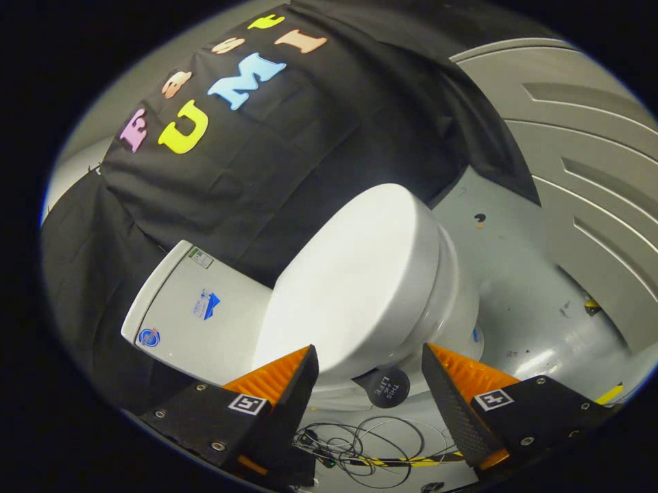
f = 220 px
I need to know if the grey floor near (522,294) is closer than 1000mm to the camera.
Yes
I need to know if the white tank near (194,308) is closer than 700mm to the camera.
Yes
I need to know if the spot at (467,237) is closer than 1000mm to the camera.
Yes
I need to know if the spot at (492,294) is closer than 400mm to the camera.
No
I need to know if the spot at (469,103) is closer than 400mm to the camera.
No
